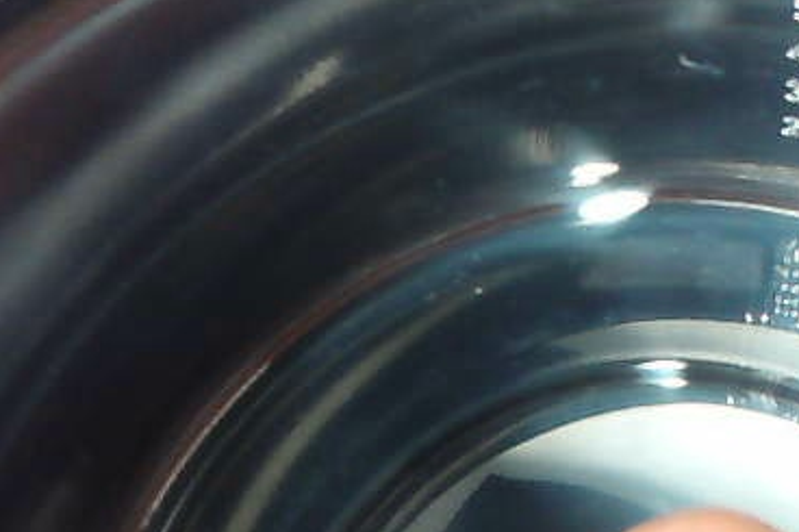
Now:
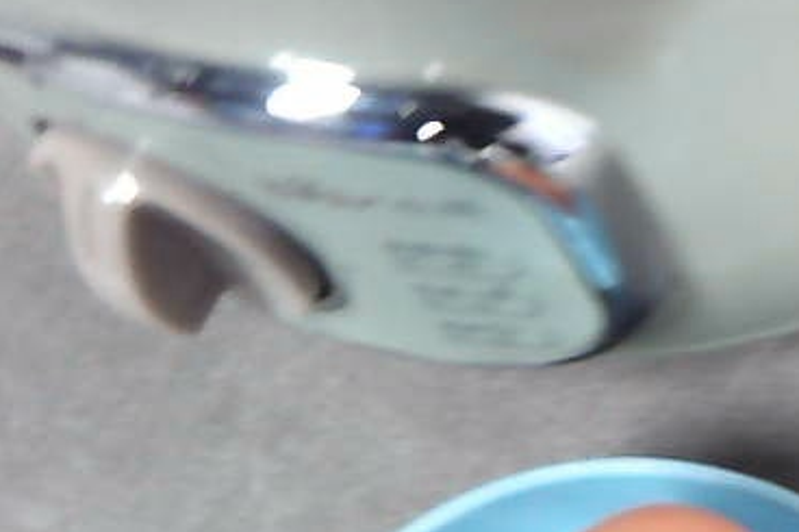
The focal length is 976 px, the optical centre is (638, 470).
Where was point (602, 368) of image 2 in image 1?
out of view
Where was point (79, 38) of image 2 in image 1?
out of view
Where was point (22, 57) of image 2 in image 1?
out of view
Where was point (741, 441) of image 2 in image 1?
out of view
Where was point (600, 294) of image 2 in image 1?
out of view
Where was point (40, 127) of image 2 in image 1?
out of view
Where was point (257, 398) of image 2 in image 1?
out of view
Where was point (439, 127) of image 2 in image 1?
out of view
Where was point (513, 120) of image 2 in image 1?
out of view
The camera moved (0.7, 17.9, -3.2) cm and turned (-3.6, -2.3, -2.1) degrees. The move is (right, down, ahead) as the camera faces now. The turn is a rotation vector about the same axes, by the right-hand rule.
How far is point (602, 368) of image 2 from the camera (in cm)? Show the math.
Same point in image 1: out of view, so can't triangulate
Depth ≈ 21.2 cm
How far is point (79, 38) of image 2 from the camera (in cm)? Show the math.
Same point in image 1: out of view, so can't triangulate
Depth ≈ 10.0 cm
